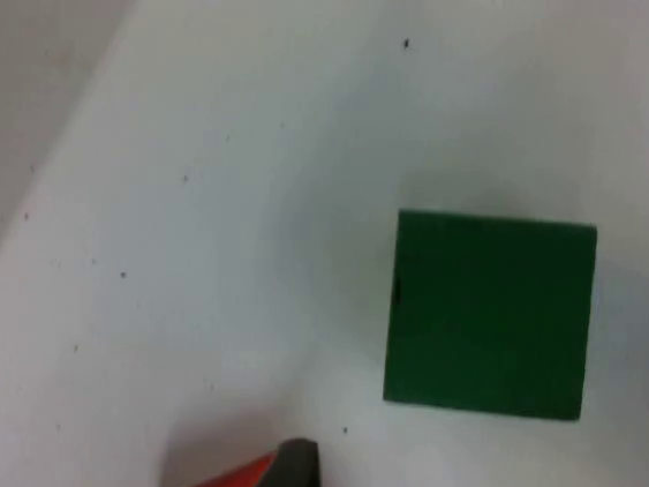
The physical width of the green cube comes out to 1.9 inches.
